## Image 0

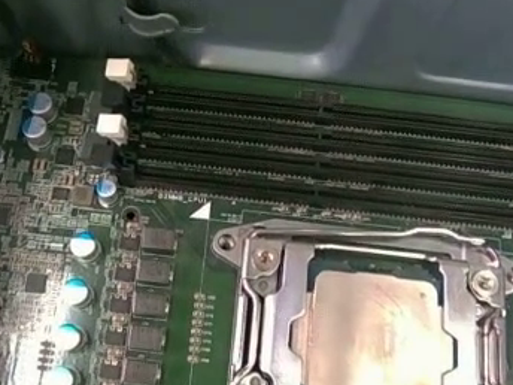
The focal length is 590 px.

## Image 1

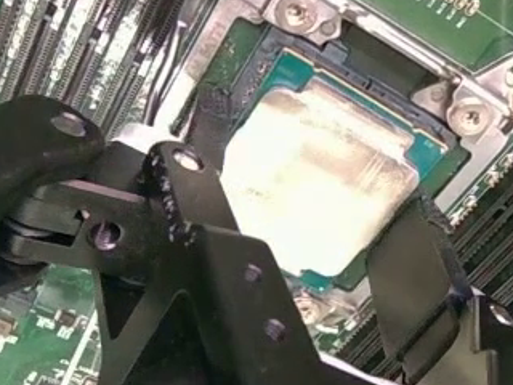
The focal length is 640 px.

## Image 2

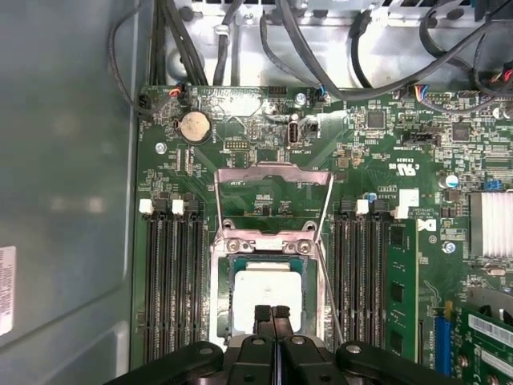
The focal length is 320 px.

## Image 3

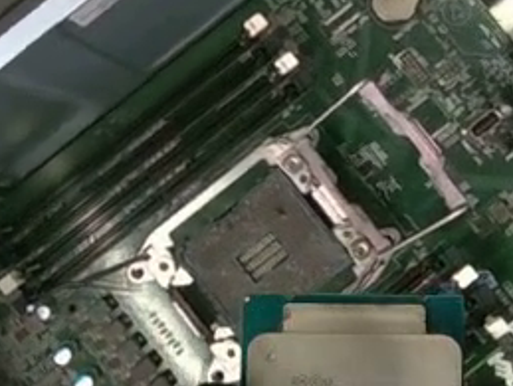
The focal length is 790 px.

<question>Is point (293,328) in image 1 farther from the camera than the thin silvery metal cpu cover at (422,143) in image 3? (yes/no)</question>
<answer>no</answer>
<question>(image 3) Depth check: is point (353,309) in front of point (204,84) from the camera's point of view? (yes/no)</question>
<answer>yes</answer>
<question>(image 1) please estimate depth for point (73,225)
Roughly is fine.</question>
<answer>10 cm</answer>
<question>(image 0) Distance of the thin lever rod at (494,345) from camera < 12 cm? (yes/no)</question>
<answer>no</answer>
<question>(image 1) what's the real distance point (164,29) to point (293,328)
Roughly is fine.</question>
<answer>8 cm</answer>
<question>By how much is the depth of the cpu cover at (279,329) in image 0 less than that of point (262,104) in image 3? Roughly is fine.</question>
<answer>16 cm</answer>
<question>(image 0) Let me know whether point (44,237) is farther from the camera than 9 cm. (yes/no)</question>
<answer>yes</answer>
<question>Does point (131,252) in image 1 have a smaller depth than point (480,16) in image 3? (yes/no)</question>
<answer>yes</answer>
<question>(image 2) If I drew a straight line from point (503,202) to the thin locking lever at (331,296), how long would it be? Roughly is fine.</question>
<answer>13 cm</answer>
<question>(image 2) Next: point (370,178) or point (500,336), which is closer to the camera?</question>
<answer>point (500,336)</answer>
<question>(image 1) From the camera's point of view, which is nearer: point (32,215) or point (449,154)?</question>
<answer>point (32,215)</answer>
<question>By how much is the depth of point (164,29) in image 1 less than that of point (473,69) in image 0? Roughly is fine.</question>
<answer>7 cm</answer>
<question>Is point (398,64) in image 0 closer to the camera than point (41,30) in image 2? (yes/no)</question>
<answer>no</answer>
